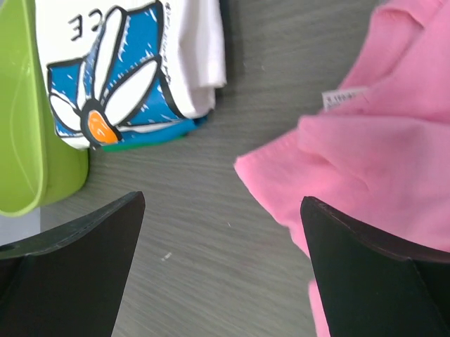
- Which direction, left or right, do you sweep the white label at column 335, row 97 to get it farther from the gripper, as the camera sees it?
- right
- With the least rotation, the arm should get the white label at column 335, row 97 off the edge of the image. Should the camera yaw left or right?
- left
